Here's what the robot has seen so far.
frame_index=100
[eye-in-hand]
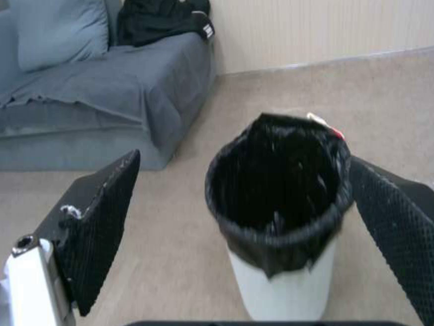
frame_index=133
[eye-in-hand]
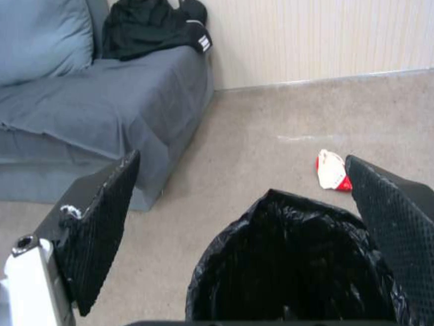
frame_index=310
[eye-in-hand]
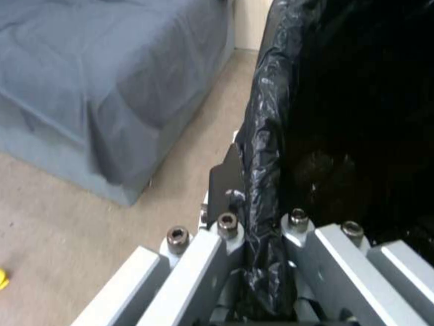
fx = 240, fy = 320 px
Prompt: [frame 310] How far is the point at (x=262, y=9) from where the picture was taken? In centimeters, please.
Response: I'd estimate 98.5 cm.

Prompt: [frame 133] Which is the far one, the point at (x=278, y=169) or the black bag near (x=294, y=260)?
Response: The point at (x=278, y=169) is further.

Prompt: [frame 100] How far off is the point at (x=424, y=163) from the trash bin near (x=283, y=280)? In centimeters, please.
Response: My estimate is 61.3 cm.

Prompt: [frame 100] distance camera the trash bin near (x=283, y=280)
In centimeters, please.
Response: Roughly 39.1 cm.

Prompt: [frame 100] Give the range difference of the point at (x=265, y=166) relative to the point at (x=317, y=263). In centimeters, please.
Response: By about 16.2 cm.

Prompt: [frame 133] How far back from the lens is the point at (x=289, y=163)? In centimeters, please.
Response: About 85.1 cm.

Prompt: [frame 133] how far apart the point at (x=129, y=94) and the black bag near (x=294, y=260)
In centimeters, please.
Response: I'd say 60.9 cm.

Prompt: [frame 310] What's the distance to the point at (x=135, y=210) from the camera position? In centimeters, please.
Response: Somewhere near 64.1 cm.

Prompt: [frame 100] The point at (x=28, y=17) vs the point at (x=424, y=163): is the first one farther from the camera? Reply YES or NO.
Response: YES

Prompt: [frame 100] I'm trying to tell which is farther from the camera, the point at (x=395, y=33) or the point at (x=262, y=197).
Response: That would be the point at (x=395, y=33).

